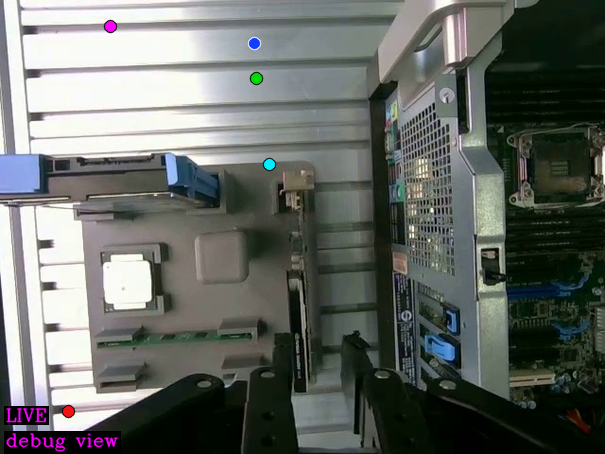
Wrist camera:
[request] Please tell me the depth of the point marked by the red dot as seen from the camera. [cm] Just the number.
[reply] 35.7
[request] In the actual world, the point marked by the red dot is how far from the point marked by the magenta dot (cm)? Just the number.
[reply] 37.2
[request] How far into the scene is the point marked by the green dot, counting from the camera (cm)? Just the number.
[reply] 35.6
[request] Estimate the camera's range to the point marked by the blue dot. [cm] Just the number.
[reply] 35.3
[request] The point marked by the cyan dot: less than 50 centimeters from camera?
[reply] yes
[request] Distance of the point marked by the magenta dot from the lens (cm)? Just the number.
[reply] 34.6
